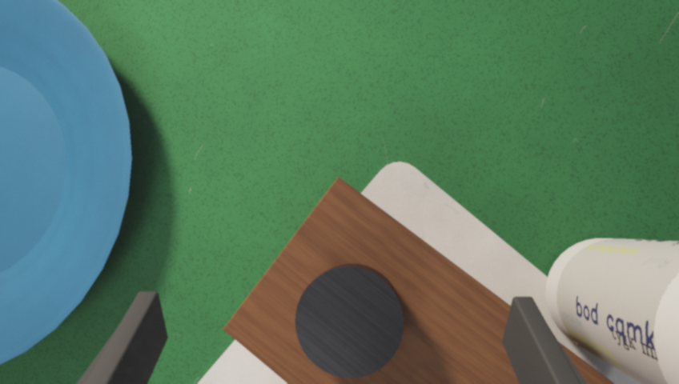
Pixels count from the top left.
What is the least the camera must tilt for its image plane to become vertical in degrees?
83
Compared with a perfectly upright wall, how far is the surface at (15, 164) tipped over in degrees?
90
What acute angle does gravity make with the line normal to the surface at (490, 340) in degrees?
0
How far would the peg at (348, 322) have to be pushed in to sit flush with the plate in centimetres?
1.8
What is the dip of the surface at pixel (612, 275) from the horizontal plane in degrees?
90
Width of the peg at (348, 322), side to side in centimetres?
4.0
